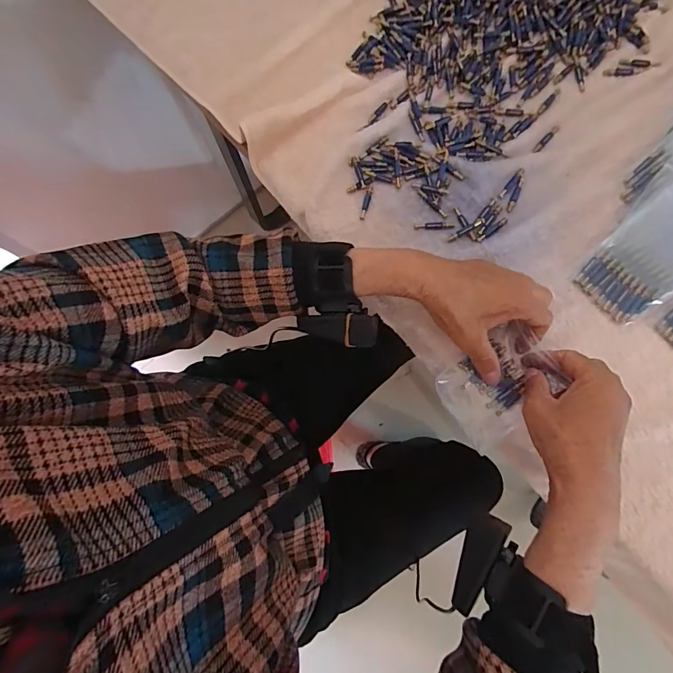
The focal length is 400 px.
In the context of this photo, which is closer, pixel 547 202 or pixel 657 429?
pixel 657 429

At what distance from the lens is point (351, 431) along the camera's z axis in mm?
1100

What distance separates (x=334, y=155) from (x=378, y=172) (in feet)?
0.170

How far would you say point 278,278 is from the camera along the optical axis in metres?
0.332

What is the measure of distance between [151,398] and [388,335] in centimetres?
43.2

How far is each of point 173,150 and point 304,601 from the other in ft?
3.380

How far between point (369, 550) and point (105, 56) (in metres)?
1.058

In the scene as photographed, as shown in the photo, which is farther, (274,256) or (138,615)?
(274,256)

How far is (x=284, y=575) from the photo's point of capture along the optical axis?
0.303 m

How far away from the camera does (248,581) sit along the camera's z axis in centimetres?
25.9

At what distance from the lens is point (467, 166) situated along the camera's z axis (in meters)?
0.423

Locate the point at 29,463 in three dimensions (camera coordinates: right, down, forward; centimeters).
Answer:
(-15.2, 6.3, 19.8)

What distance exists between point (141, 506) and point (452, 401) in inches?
10.47

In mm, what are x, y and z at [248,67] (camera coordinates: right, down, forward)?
(-103, -313, 466)

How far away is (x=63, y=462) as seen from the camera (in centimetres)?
21.1

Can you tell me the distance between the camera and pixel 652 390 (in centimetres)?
36.5

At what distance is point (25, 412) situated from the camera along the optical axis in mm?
225

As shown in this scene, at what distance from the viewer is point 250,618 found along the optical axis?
266mm

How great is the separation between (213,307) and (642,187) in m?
0.430

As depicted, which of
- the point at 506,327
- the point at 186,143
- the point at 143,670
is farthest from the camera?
the point at 186,143

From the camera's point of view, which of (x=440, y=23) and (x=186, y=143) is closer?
(x=440, y=23)

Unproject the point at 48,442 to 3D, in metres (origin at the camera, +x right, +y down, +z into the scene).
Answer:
(-0.152, 0.056, 0.211)

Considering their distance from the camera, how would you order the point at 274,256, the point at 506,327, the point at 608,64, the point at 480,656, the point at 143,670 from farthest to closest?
the point at 608,64 → the point at 506,327 → the point at 274,256 → the point at 480,656 → the point at 143,670
